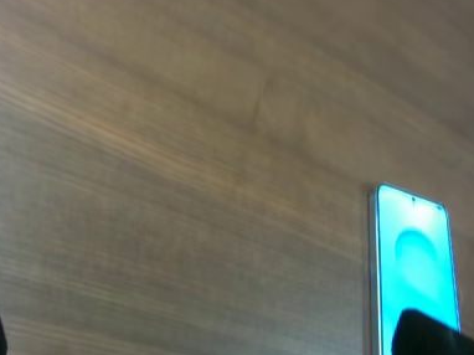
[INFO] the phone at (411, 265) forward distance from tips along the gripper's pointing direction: 14.6 cm
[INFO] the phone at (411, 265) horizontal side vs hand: right
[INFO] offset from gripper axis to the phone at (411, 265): right: 13.8 cm, then down: 9.2 cm
